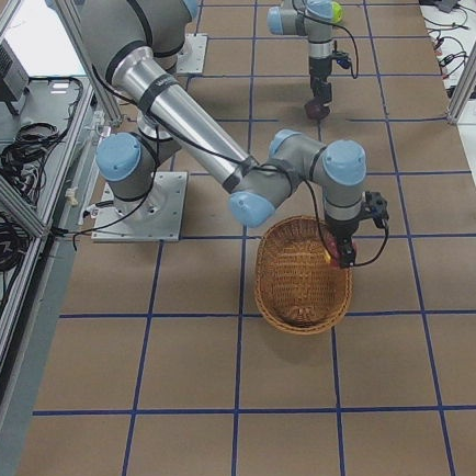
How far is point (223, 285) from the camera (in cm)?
110.5
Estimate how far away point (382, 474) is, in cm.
87.6
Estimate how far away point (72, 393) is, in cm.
96.6
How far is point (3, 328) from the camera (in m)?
1.729
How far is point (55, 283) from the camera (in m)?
1.981
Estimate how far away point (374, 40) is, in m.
1.646
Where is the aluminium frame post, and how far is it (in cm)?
(472, 80), 126.2 cm
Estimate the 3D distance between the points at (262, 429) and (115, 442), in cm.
33.3
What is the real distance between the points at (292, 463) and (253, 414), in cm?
13.6
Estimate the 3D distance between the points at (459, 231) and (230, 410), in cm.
80.8
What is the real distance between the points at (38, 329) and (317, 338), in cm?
151.2
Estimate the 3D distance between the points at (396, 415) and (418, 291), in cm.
33.2
